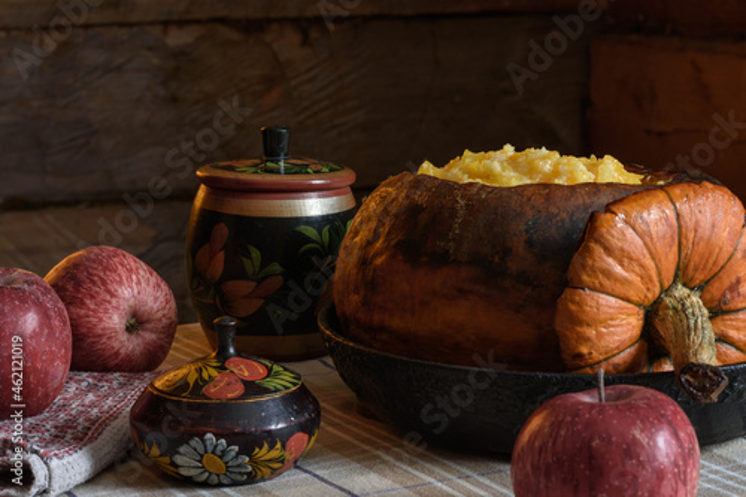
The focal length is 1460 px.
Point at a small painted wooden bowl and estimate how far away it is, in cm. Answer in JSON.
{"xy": [226, 417], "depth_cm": 66.6}
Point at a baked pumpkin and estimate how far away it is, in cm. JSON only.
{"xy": [466, 269], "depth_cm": 69.7}
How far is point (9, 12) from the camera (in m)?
1.073
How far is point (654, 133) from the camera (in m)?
1.130
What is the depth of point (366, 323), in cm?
73.1
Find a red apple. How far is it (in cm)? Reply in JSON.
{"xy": [115, 309], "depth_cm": 80.3}
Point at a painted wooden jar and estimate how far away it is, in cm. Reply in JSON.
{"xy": [267, 247], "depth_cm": 85.3}
